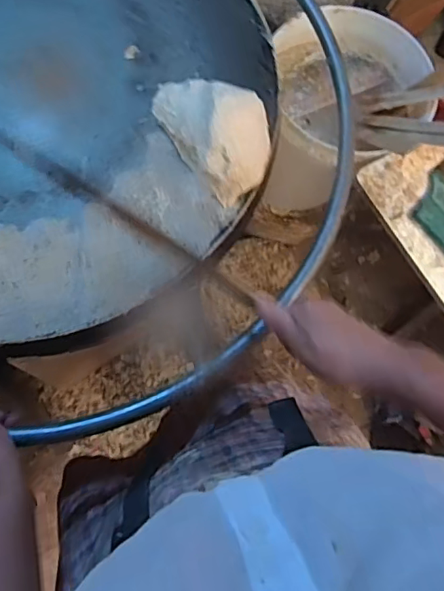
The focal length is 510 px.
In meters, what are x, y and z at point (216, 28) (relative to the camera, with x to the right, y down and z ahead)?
(-0.004, -0.340, 0.605)

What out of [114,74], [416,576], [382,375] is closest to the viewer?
[416,576]

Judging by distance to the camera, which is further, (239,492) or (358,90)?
(358,90)

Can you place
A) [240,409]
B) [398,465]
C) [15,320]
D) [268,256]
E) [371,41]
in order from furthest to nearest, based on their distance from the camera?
[268,256] > [371,41] > [240,409] > [15,320] > [398,465]

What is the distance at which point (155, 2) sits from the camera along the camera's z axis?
597 mm

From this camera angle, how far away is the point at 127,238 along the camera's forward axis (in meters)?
0.54

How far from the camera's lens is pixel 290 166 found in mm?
1085

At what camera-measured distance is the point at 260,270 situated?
122.6 cm

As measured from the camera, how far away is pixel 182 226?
554 millimetres

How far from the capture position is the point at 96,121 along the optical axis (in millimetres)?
556

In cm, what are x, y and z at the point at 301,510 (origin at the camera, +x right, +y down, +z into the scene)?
(3.6, 10.1, 29.3)

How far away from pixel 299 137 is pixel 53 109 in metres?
0.41

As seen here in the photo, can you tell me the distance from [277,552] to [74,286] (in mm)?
327

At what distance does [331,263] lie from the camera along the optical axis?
58.38 inches

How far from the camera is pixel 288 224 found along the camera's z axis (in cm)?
111.8

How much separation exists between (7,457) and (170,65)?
461 mm

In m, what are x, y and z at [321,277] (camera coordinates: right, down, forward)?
(0.258, -0.064, 1.468)

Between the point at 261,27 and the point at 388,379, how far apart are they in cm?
44.3

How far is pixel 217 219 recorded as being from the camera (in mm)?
564

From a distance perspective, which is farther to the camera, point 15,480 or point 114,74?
point 114,74

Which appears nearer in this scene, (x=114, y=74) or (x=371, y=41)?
(x=114, y=74)

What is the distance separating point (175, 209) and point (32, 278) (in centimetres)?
16.9

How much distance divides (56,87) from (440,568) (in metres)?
0.54
